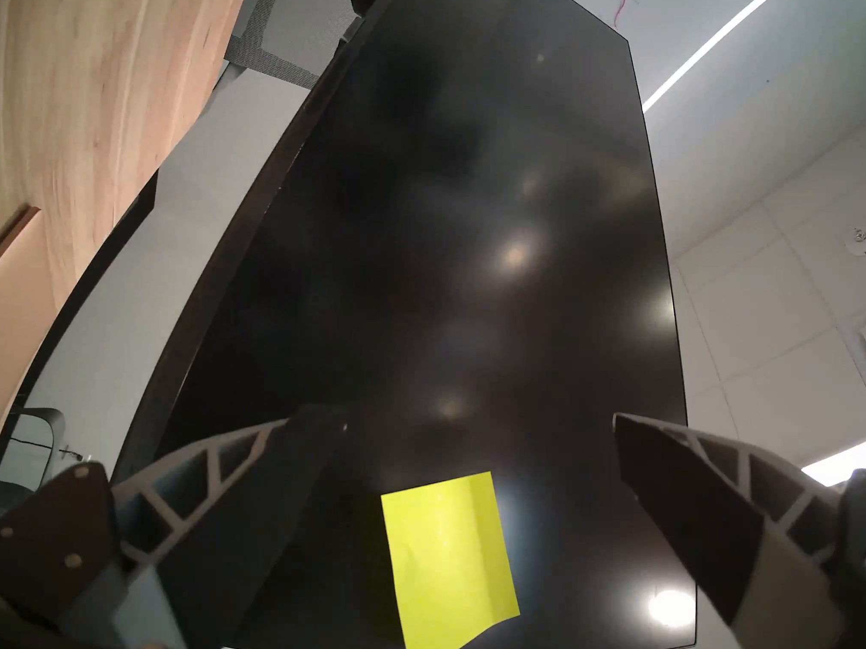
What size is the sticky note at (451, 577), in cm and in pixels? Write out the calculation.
Real size ≈ 7.7 cm
Edge pixels: (432, 484), (465, 644)
Size in the image = √((465 - 432)² + (644 - 484)²) = 163 px
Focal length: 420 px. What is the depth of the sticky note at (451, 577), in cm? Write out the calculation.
Depth = focal length × real size / size in the image = 420 × 7.7 / 163 = 19.8 cm
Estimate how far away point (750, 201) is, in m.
2.211
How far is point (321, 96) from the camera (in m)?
0.276
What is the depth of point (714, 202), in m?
2.244
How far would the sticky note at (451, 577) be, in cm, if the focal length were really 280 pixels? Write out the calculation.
Depth = focal length × real size / size in the image = 280 × 7.7 / 163 = 13.2 cm
